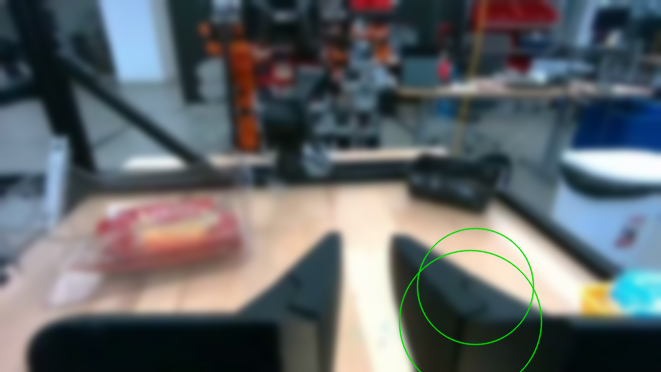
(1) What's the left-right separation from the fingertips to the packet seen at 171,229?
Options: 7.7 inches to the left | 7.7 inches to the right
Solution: 7.7 inches to the left
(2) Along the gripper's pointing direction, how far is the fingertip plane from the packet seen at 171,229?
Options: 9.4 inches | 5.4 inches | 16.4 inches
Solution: 9.4 inches
